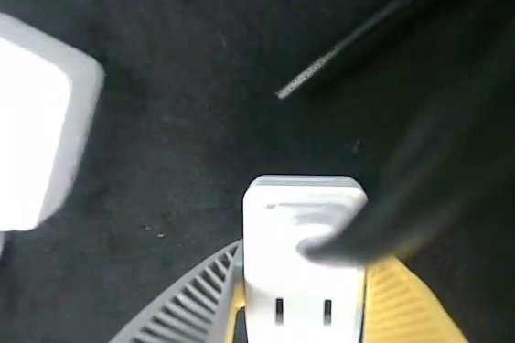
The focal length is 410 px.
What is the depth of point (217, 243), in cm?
13.5
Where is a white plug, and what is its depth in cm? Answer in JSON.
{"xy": [303, 337], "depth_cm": 11.5}
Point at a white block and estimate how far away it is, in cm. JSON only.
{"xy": [37, 130], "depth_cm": 10.2}
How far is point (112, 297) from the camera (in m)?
0.145
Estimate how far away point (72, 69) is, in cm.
10.2
